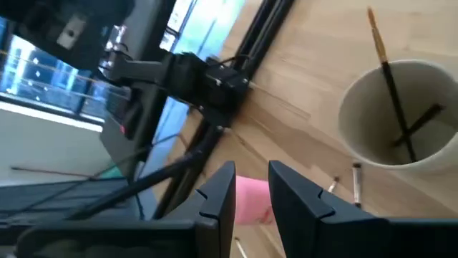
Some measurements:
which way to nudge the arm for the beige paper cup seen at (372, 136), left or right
right

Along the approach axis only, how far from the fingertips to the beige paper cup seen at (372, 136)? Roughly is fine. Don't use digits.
ten centimetres

